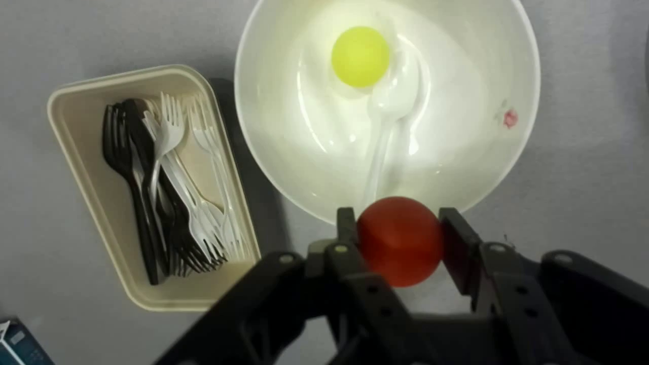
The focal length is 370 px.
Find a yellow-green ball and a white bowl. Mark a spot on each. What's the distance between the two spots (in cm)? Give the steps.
Yellow-green ball: at (360, 56), depth ≈ 25.0 cm
White bowl: at (471, 151), depth ≈ 25.3 cm
Offset in the image plane ≈ 9.9 cm
Depth offset = 25.3 - 25.0 = 0.3 cm
Straight-line distance = √(offset in the image plane² + depth offset²) = √(9.9² + 0.3²) = 9.9 cm
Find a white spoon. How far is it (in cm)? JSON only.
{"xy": [377, 146], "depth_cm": 27.0}
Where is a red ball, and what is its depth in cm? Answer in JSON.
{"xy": [400, 241], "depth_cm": 15.0}
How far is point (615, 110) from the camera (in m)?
0.264
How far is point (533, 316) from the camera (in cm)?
8.7
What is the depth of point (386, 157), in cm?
29.2
